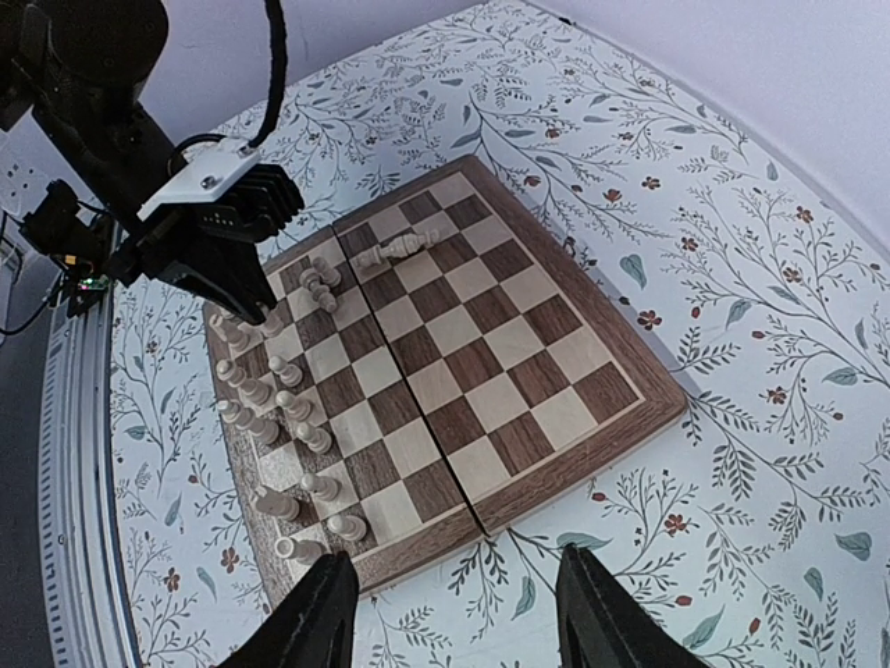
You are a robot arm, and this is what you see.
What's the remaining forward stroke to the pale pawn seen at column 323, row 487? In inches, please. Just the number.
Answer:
5.6
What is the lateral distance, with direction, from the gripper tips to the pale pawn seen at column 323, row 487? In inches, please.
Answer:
left 2.9
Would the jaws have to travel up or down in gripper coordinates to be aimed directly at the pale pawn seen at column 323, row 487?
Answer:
down
